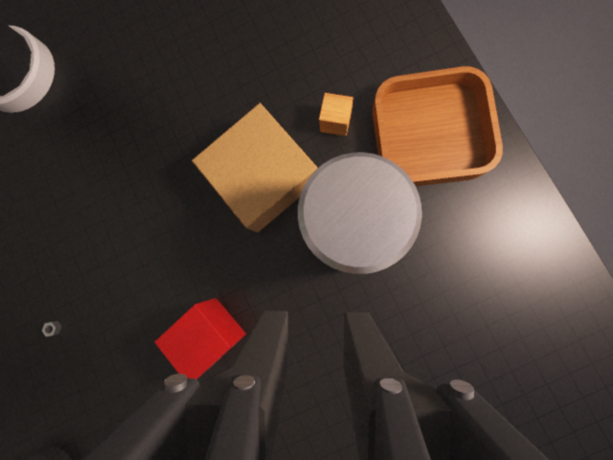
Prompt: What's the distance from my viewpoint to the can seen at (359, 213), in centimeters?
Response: 17.6

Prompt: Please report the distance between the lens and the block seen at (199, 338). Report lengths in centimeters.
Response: 24.2

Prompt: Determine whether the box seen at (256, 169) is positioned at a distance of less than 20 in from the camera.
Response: Yes

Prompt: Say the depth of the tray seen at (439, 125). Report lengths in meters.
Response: 0.285

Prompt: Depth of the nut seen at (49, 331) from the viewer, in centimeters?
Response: 29.8

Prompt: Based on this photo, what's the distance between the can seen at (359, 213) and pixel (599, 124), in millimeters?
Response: 1421

